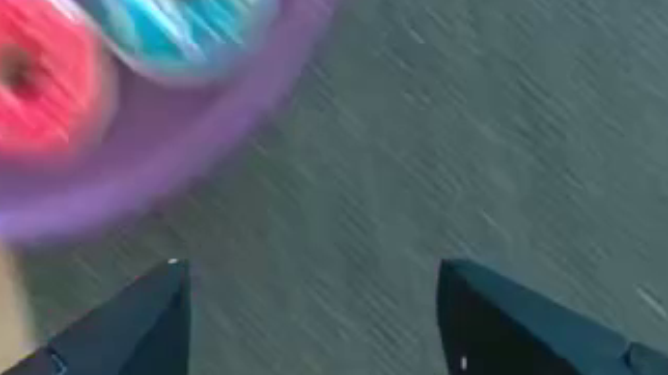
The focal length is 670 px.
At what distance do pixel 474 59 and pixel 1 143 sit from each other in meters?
0.130

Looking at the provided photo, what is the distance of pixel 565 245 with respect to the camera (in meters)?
0.193

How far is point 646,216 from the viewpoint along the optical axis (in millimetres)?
193

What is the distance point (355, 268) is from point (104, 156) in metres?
0.077

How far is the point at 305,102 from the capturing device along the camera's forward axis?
19.3 cm

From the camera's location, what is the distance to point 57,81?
170 mm

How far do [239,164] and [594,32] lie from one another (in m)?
0.105

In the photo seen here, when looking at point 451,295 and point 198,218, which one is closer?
point 451,295

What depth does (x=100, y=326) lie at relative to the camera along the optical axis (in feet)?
0.253

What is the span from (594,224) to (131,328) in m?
0.150

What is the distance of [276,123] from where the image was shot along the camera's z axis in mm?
193

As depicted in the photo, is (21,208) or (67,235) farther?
(67,235)

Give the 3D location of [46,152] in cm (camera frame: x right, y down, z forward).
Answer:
(-7.6, -0.9, 17.2)

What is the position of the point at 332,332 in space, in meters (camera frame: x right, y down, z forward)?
(-0.001, 0.041, 0.194)

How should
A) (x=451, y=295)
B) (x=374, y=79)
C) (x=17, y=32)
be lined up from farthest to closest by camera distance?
(x=374, y=79), (x=17, y=32), (x=451, y=295)

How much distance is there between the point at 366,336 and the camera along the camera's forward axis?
19.4 cm

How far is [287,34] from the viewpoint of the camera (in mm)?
179

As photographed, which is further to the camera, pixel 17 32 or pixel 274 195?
pixel 274 195

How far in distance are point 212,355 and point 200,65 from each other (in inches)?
3.28

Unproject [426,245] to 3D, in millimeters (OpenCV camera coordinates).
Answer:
(25, 16, 193)

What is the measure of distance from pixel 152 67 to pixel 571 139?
0.116 meters

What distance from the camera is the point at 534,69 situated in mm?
193

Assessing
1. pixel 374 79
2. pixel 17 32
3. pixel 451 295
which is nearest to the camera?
pixel 451 295
